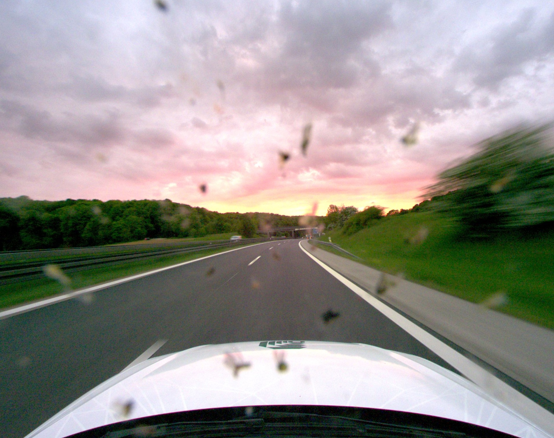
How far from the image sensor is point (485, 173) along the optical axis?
12753 mm

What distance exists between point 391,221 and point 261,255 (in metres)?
18.9

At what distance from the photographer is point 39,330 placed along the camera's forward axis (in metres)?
4.64

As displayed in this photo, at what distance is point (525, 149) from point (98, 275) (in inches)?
672

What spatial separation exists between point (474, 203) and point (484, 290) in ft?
28.0

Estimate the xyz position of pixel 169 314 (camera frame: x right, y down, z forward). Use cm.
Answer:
(-215, 189, 554)

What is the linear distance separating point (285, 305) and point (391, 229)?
24.1 meters

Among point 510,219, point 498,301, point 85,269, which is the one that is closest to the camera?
point 498,301

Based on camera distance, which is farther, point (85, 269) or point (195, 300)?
point (85, 269)

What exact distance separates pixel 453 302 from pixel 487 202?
865 cm

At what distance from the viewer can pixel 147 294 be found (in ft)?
24.4

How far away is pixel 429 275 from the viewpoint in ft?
29.5

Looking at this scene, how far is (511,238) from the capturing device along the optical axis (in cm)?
1121

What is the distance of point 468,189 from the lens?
13312mm

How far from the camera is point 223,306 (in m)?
6.04

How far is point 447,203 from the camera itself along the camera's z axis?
12.9 meters

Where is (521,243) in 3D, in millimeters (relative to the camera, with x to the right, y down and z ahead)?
(9166, 944, 10479)

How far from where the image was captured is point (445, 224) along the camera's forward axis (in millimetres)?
18504

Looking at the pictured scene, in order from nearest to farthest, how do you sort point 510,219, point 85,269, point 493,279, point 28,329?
point 28,329
point 493,279
point 85,269
point 510,219

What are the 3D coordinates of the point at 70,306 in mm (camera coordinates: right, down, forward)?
(-4618, 1948, 6177)

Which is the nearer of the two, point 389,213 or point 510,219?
point 510,219

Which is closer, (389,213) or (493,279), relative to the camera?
(493,279)

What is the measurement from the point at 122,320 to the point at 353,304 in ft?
15.2
